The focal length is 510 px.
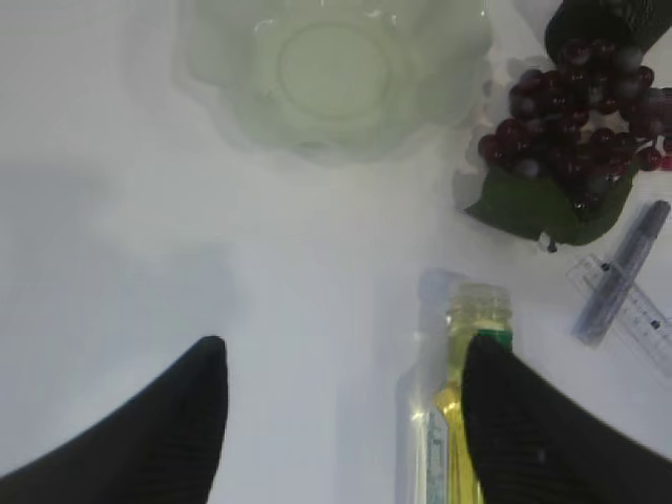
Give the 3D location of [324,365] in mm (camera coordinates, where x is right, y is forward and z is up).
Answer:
(-7, 350, -89)

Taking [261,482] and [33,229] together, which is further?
[33,229]

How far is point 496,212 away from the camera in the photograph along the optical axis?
0.37 m

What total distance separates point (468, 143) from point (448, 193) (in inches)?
1.93

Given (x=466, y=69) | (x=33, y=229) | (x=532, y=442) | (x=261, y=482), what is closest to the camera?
(x=532, y=442)

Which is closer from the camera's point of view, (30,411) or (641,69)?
(30,411)

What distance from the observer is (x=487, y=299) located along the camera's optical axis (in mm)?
329

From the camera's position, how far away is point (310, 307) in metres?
0.36

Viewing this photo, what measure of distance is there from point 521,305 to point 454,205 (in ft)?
0.29

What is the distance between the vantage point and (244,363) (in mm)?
346

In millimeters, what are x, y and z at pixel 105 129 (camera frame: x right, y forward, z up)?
(-174, 393, 79)

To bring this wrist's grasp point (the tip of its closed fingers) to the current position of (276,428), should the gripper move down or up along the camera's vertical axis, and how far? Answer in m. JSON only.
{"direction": "down", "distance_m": 0.093}

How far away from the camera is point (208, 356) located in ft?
0.34

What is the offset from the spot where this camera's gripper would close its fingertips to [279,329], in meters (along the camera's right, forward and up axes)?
(-0.041, 0.235, -0.033)

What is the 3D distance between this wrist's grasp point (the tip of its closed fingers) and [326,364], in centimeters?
23.7

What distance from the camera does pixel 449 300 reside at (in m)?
0.34

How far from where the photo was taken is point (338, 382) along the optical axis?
1.139 feet

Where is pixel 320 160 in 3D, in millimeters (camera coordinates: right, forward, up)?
(-12, 401, 58)

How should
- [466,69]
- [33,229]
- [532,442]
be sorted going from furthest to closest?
[466,69], [33,229], [532,442]

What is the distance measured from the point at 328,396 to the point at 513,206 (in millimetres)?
181

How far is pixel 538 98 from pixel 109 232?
325 millimetres

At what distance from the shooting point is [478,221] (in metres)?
0.40

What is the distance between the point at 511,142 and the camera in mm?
379

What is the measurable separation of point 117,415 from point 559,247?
1.218ft

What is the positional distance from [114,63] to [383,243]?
25.5cm

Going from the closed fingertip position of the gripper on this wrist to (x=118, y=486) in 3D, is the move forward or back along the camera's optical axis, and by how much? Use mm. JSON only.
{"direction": "back", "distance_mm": 56}

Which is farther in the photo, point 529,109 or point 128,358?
point 529,109
